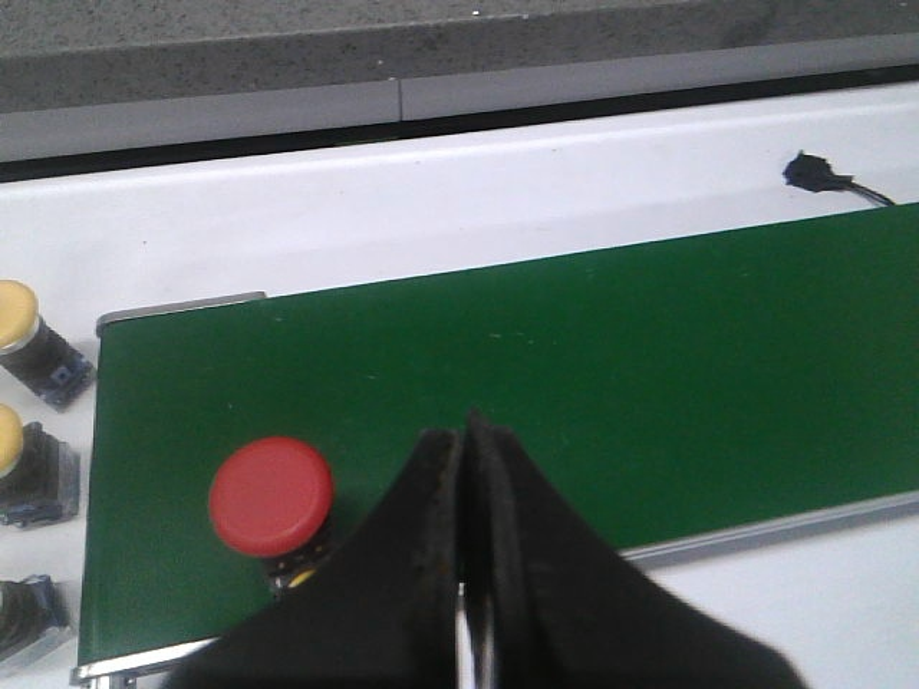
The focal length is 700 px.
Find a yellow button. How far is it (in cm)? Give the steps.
Position in the image: (17, 300)
Edges: (18, 283), (18, 340)
Size in the image = 340 - 283 = 57 px
True size ≈ 2.8 cm
Distance = focal length × true size / size in the image = 700 × 2.8 / 57 = 34.4 cm
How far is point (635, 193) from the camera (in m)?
0.47
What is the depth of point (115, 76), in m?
0.40
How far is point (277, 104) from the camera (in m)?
0.45
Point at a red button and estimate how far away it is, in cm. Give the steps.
Position in the image: (269, 501)
Edges: (230, 456), (311, 537)
Size in the image = √((311 - 230)² + (537 - 456)²) = 115 px
True size ≈ 4.0 cm
Distance = focal length × true size / size in the image = 700 × 4.0 / 115 = 24.3 cm
